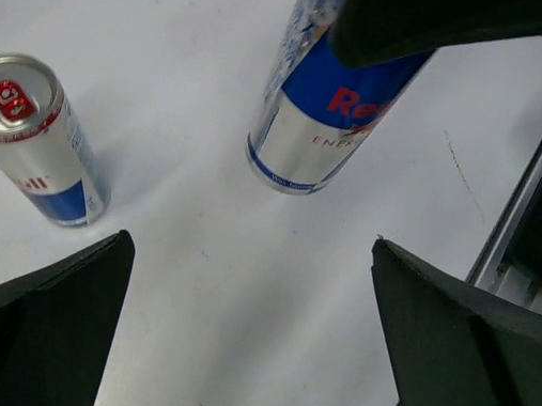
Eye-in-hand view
Q: Which of these is closer to the viewer: pixel x=464, y=144 or pixel x=15, y=72?
A: pixel x=15, y=72
Q: is pixel x=248, y=367 further away than 0.2 m from cam
A: yes
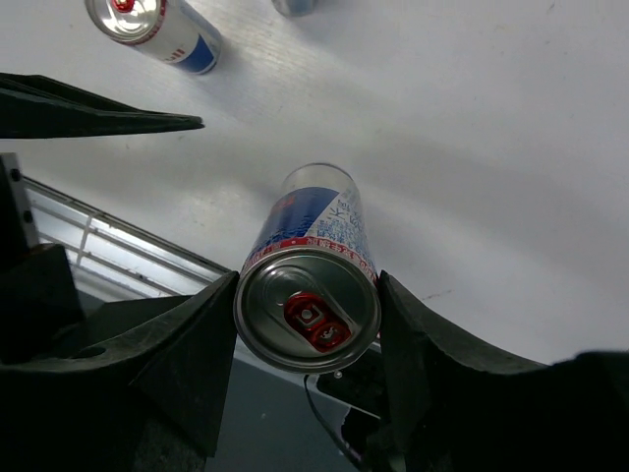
Q: Which of these is closer to the viewer: pixel x=137, y=285 or pixel x=136, y=128?
A: pixel x=136, y=128
Q: is pixel x=504, y=88 further away than 0.91 m from cam
A: no
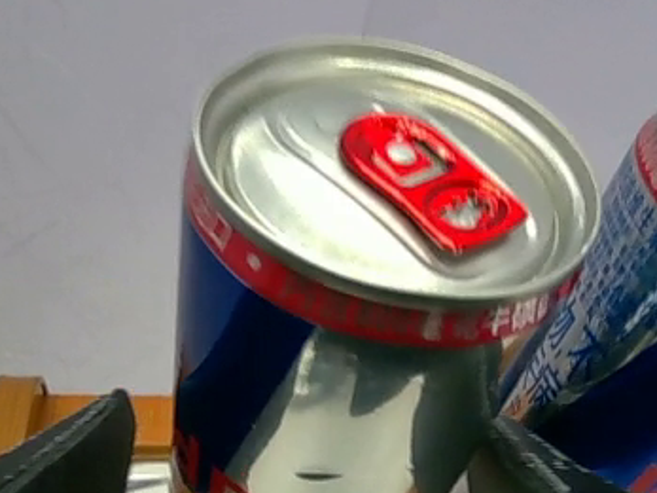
Q: Which of these is closer to the viewer: pixel x=125, y=40 or pixel x=320, y=391?
A: pixel x=320, y=391
Q: is pixel x=627, y=391 further away than 0.2 m from cam
A: no
